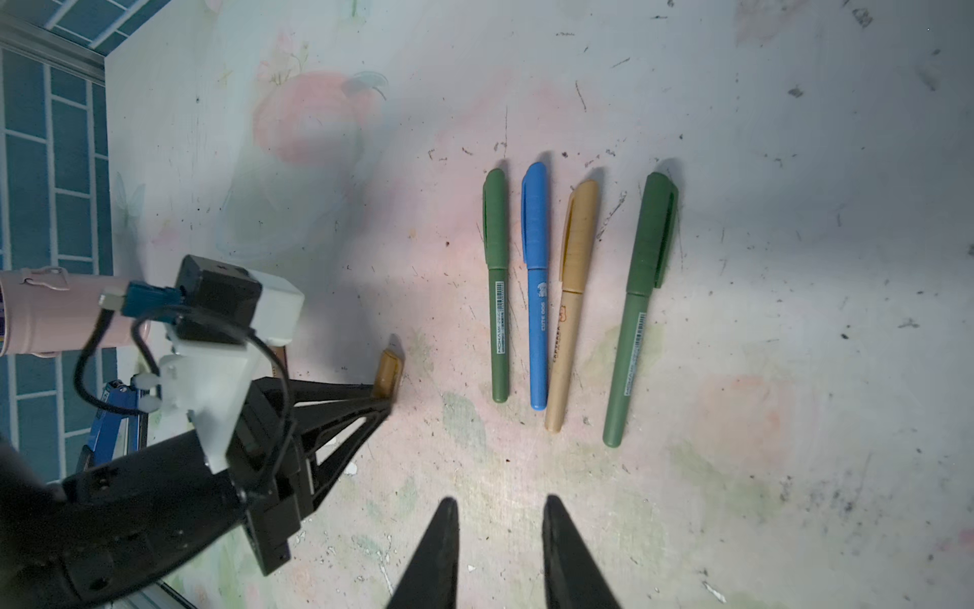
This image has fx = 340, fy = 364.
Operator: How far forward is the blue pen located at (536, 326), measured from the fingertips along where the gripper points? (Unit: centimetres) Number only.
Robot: 12.1
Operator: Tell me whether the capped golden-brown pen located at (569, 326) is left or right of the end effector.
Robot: right
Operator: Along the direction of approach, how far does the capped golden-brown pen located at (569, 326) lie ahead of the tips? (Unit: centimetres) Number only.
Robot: 11.3
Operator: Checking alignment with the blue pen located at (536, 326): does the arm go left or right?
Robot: right
